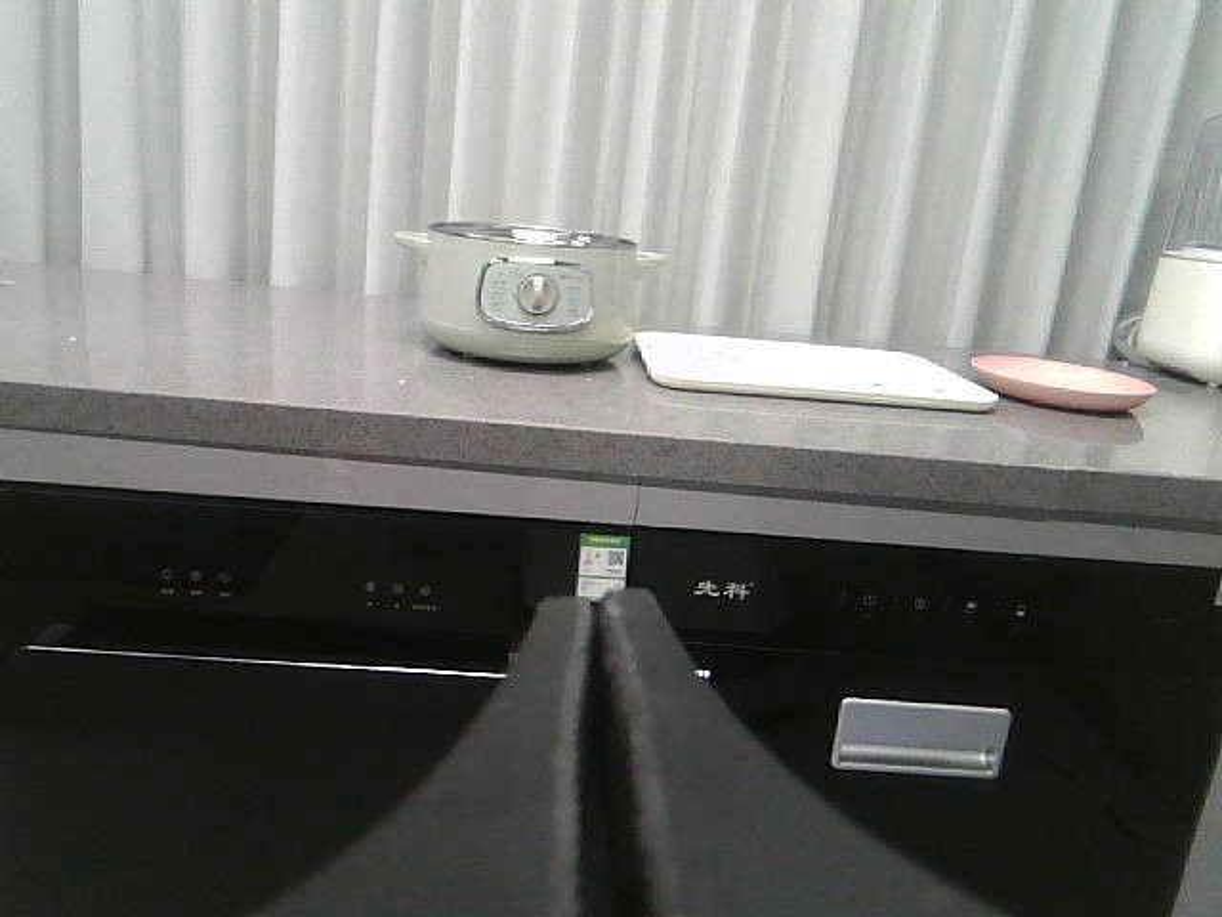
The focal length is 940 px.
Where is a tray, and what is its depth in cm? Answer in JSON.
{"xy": [814, 369], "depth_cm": 112.1}
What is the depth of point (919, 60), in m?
1.342
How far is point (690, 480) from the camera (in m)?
0.827
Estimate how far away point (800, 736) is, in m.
0.907
